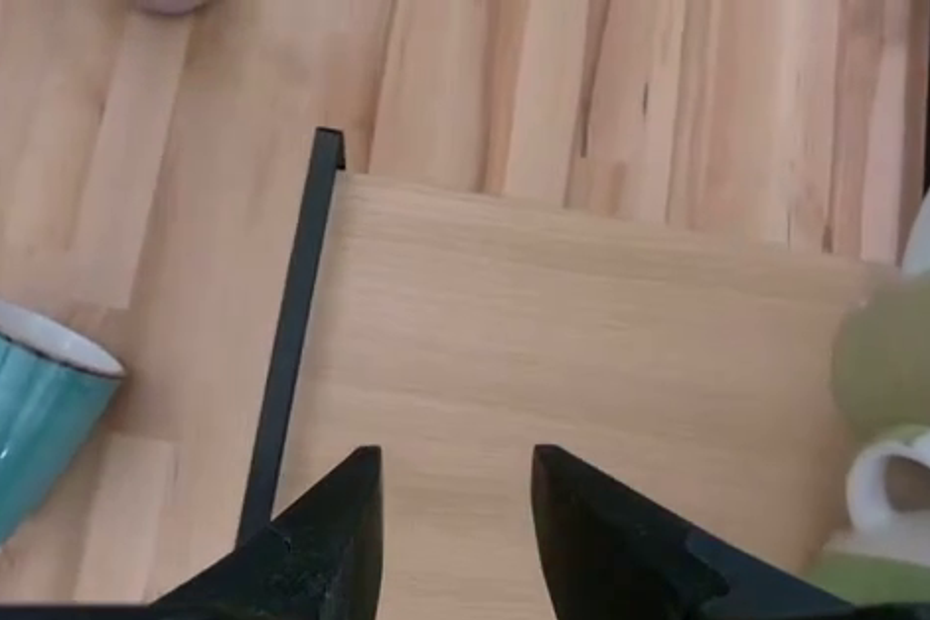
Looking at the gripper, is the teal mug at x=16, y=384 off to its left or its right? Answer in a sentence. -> In the photo, the teal mug at x=16, y=384 is found to the left of the gripper.
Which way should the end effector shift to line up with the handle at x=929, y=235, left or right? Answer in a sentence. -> With the gripper as reference, the handle at x=929, y=235 sits to the right.
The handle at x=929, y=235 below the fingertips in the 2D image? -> No.
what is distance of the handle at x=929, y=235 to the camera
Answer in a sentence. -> The camera is separated from the handle at x=929, y=235 by 10.1 in.
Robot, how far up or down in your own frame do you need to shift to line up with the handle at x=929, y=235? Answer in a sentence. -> The tool-frame vertical offset from the gripper line to the handle at x=929, y=235 comes out to 0.5 in up.
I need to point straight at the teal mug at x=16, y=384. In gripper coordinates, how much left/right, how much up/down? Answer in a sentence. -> The sideways and vertical offset from the gripper's axis to the teal mug at x=16, y=384 is 8.1 in left and 2.7 in down.
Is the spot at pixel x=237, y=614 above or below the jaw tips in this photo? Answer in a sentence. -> In the photo, the spot at pixel x=237, y=614 is below the jaw tips.
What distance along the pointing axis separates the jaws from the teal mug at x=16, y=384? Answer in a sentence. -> In the pointing direction, the distance still to close between the jaws and the teal mug at x=16, y=384 is 7.7 in.
